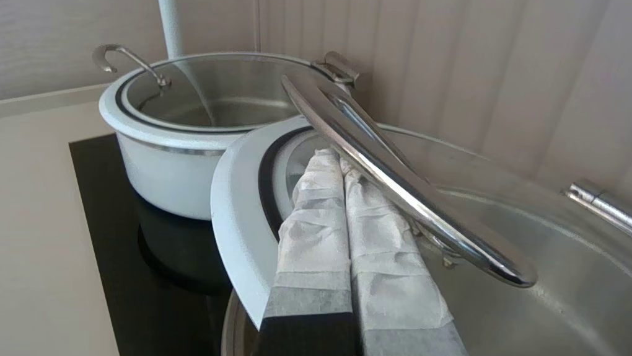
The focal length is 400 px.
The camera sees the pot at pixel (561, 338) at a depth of 14 in.
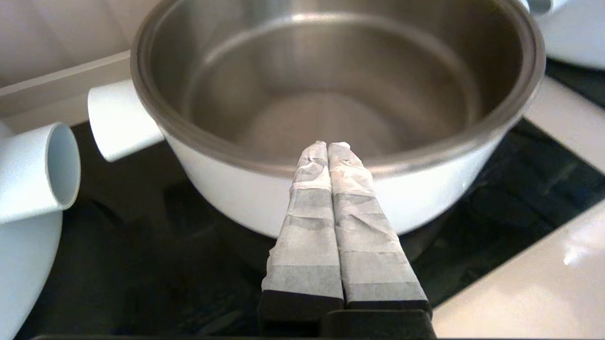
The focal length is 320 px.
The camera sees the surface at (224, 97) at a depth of 14 in.
